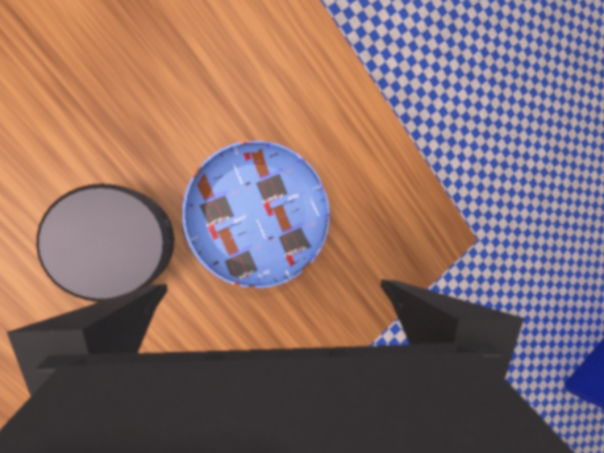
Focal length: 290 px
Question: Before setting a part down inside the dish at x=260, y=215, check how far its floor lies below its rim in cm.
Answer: 1.6 centimetres

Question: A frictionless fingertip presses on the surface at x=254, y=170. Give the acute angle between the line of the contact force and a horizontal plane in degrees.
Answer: 87 deg

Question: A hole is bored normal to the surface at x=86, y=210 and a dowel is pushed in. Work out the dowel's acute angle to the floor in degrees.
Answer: 90 deg

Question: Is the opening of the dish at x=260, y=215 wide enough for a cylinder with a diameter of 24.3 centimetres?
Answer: Nope

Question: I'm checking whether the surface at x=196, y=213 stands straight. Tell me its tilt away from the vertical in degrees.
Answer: 50 deg

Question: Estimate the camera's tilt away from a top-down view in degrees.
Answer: 16 deg

